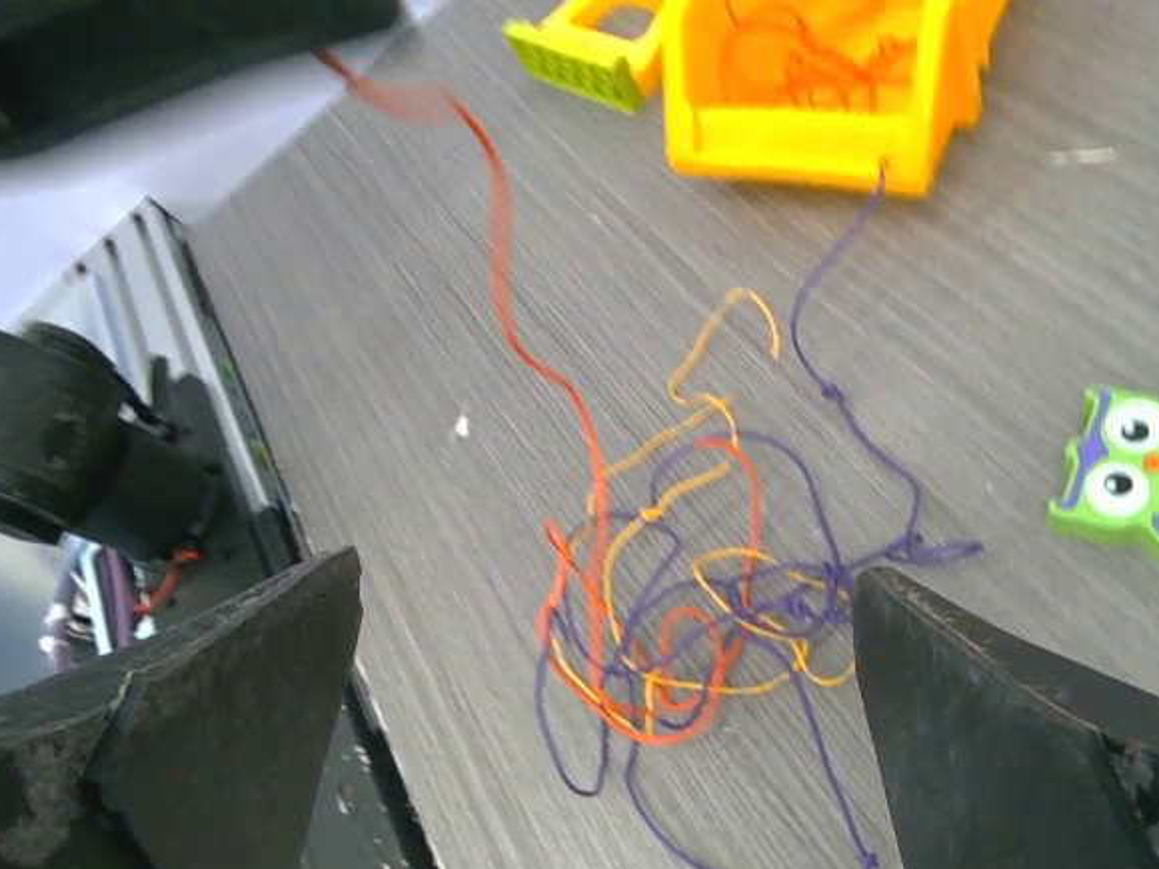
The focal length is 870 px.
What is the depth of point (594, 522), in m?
0.37
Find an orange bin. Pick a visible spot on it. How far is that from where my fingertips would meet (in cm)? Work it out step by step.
Where the fingertips would meet: at (600, 580), depth ≈ 14.9 cm
Orange bin: at (834, 90), depth ≈ 40.5 cm
Ahead = object depth - fingertip depth = 40.5 - 14.9 = 25.6 cm
Right of the fingertips ≈ 10.5 cm
Down from the fingertips ≈ -20.1 cm
Straight-line distance = √(ahead² + right² + down²) = √(25.6² + 10.5² + (-20.1)²) = 34.2 cm
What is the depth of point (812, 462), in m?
0.34
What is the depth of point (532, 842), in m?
0.32
